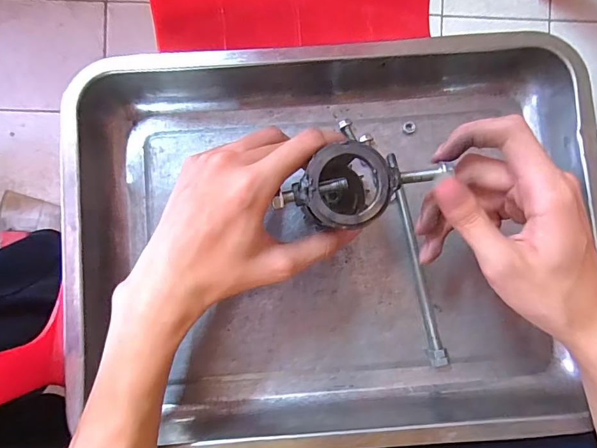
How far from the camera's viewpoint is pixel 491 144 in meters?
0.22

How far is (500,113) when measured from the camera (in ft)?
1.11

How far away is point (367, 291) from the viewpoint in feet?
1.06

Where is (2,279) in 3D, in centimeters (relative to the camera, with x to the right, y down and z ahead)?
(-30.1, 5.7, 41.5)

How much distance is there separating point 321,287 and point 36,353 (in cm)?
21.1

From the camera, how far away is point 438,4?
746 millimetres

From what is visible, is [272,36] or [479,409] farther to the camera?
[272,36]

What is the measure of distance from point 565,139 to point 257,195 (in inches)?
9.72

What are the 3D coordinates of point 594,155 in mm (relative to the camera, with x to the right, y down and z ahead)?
(215, -49, 287)

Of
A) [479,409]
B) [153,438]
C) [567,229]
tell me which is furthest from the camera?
[479,409]

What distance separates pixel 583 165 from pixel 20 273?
1.752ft

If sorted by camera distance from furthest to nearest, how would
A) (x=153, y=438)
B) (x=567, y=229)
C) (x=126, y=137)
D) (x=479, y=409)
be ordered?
(x=126, y=137) > (x=479, y=409) > (x=153, y=438) > (x=567, y=229)

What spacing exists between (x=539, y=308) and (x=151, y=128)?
1.016 ft

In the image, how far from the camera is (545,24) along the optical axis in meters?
0.74

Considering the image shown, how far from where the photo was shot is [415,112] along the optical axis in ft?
1.12

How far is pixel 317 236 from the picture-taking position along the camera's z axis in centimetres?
25.9

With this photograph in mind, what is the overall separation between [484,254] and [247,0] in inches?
11.16

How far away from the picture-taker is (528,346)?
1.026 feet

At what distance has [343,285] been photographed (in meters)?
0.33

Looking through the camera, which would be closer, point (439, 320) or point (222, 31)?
point (439, 320)

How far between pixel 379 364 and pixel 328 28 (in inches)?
11.44

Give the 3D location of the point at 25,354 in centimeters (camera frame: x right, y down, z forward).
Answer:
(-18.7, 9.0, 27.8)

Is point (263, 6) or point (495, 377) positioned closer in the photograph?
point (495, 377)
